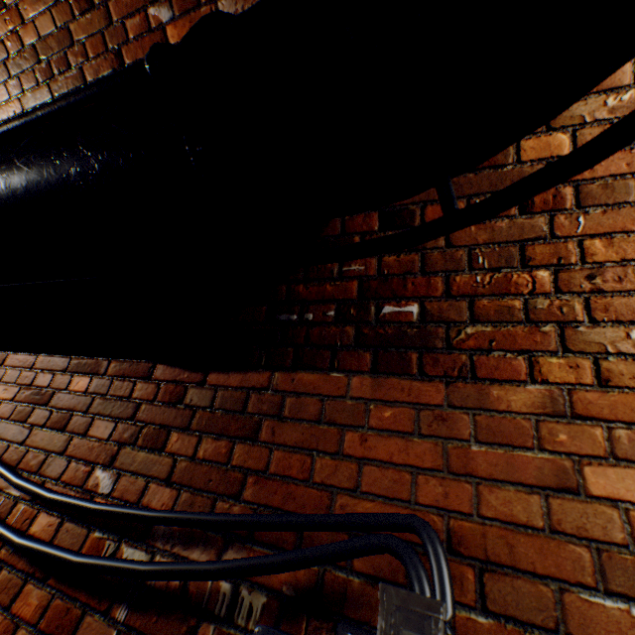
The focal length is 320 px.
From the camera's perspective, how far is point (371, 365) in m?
1.12

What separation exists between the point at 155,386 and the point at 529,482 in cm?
143

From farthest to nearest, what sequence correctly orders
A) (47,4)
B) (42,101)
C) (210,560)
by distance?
(42,101), (47,4), (210,560)

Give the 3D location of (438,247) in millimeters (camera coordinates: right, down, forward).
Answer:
(438, -254, 1153)

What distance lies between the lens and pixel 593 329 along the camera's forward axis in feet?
3.01

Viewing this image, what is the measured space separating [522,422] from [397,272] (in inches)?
24.3

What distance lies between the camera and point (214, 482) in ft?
3.64

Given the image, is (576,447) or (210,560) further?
(210,560)

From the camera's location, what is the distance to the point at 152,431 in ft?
4.32

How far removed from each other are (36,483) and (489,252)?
1.94 m

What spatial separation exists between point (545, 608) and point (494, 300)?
0.78m

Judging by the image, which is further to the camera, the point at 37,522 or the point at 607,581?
the point at 37,522

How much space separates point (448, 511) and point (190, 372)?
109 centimetres

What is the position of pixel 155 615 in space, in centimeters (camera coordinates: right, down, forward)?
(-47, 86, 92)

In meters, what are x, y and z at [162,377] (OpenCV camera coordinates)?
(-0.71, 0.27, 1.44)

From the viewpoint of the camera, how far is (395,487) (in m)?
0.92

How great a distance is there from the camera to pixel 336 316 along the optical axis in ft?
4.05

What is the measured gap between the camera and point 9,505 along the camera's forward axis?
4.36 ft

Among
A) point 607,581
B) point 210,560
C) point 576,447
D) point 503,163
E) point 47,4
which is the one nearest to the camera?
point 607,581

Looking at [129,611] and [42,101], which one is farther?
[42,101]

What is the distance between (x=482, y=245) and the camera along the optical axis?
1097 mm

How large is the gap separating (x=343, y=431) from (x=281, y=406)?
0.84 feet

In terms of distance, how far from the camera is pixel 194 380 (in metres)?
1.37
